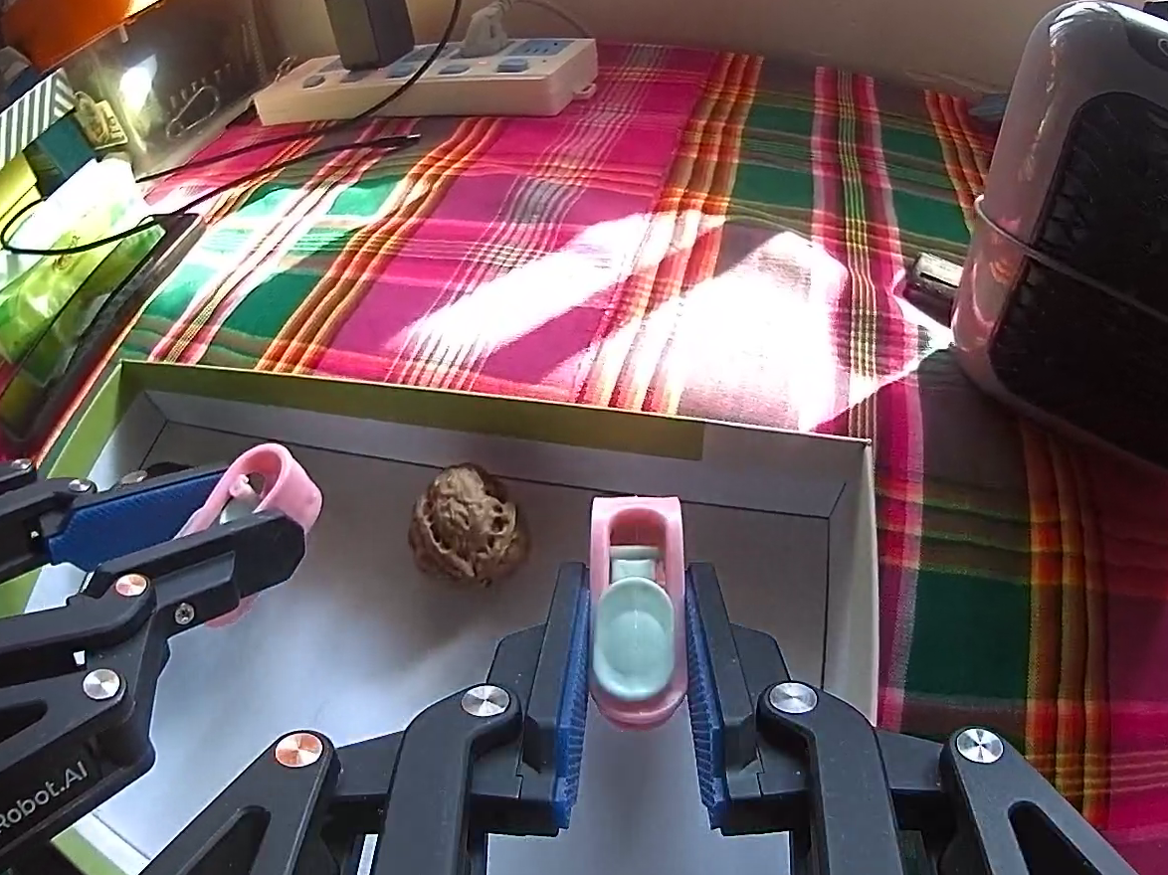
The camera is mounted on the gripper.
Question: Would you mind estimating how wide the walnut near x=465, y=531 is?
A) 5.4 centimetres
B) 2.7 centimetres
Answer: B

Question: Can you tell me whether the walnut near x=465, y=531 or the white power strip near x=531, y=78 is closer to the camera?
A) the walnut
B) the white power strip
Answer: A

Question: Say how far the white power strip near x=531, y=78 is from the walnut near x=465, y=531.
A) 40.6 centimetres
B) 12.0 centimetres
C) 27.0 centimetres
D) 18.0 centimetres
Answer: C

